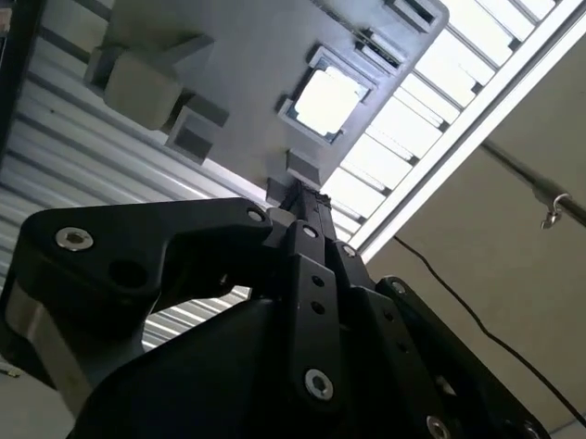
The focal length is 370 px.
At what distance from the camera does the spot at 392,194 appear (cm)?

About 36.4 centimetres

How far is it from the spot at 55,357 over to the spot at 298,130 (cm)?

About 28.0 centimetres

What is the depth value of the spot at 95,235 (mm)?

About 73 millimetres

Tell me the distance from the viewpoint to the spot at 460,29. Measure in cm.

About 28.7 centimetres

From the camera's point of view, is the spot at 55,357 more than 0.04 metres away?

Yes

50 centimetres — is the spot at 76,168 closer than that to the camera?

Yes

